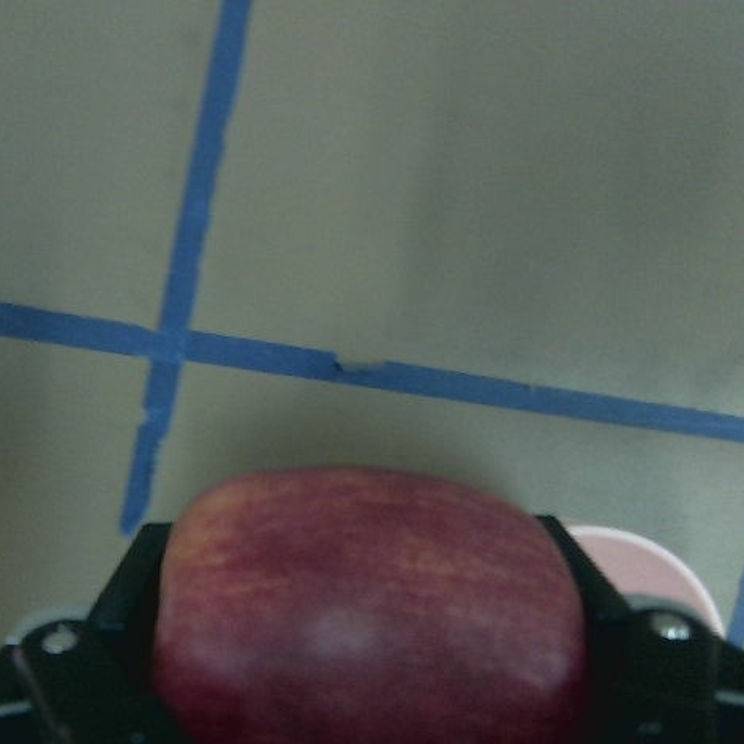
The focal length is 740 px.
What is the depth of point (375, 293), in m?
0.24
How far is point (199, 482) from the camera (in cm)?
23.8
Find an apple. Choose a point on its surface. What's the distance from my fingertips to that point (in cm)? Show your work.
Where the fingertips would meet: pixel (345, 555), depth ≈ 15.9 cm
Apple: pixel (354, 612), depth ≈ 10.6 cm
Ahead = object depth − fingertip depth = 10.6 − 15.9 = -5.3 cm
Right of the fingertips ≈ -0.3 cm
Down from the fingertips ≈ -0.5 cm
Distance = √(ahead² + right² + down²) = √((-5.3)² + (-0.3)² + (-0.5)²) = 5.3 cm
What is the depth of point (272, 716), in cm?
10.1
